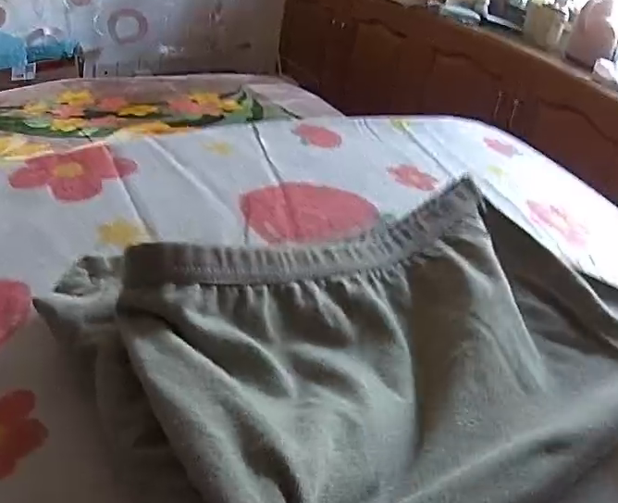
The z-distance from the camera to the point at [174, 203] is 10.7 in.
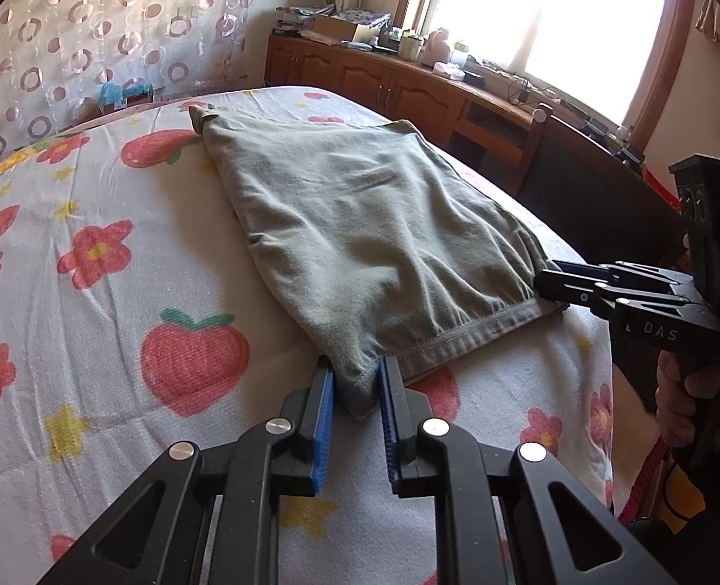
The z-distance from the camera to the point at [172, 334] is 4.8 in.
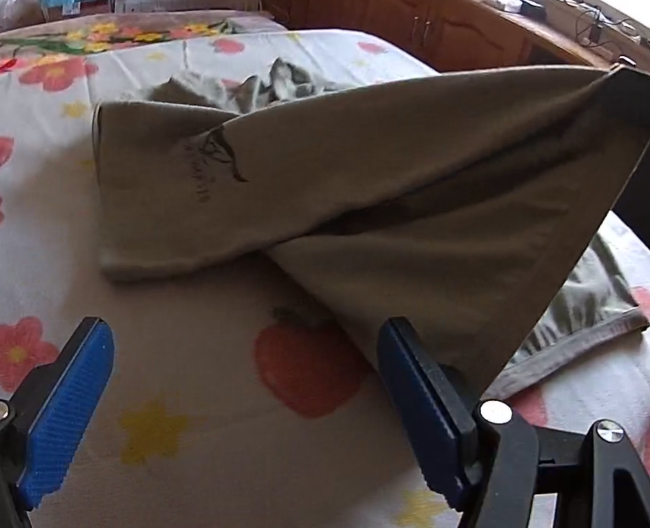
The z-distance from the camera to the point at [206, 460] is 5.4 in.
